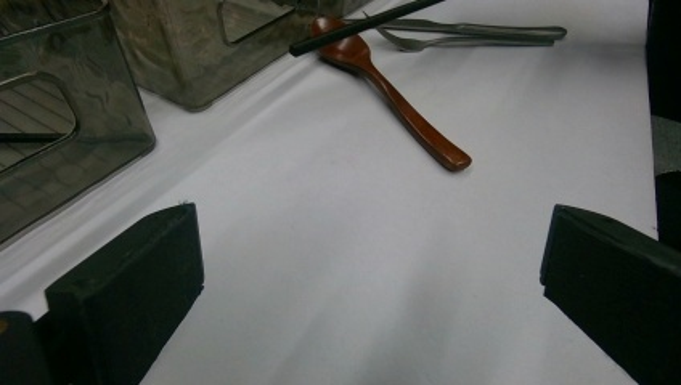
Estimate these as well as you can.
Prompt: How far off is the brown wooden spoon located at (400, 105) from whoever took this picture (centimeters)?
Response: 22.8

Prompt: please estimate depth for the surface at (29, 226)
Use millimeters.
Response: 158

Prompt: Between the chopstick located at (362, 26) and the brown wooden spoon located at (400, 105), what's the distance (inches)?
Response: 2.9

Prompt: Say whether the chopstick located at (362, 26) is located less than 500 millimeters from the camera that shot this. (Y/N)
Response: Y

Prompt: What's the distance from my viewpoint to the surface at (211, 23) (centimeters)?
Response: 20.1

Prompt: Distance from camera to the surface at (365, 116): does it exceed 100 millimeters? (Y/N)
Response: Y

